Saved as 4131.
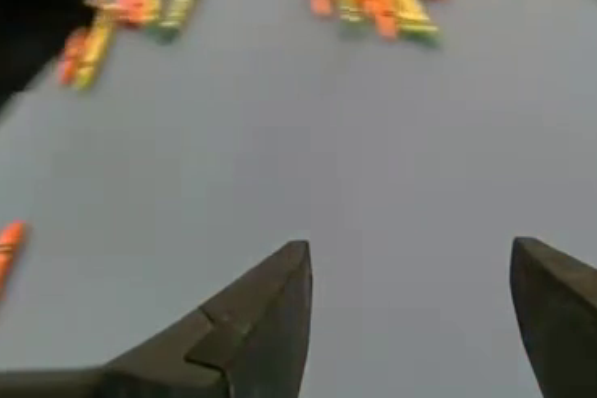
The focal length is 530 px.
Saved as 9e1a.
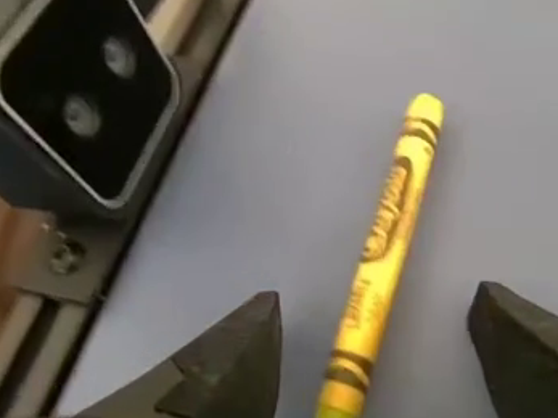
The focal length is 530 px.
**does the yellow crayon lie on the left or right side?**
Right.

